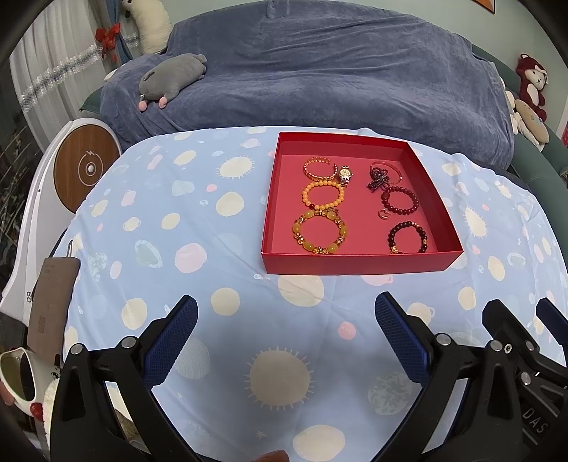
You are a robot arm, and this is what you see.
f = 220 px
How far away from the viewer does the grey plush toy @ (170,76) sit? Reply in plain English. Measured from the camera, the grey plush toy @ (170,76) is 30.6 inches away.
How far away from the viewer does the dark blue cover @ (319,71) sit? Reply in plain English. Measured from the camera, the dark blue cover @ (319,71) is 34.8 inches away.
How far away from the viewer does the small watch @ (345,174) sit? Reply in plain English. Measured from the camera, the small watch @ (345,174) is 13.0 inches away.
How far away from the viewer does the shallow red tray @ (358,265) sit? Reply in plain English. Measured from the camera, the shallow red tray @ (358,265) is 8.8 inches away.
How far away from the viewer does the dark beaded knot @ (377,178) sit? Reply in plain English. Measured from the camera, the dark beaded knot @ (377,178) is 13.1 inches away.
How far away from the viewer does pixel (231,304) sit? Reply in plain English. Measured from the camera, pixel (231,304) is 9.2 inches away.
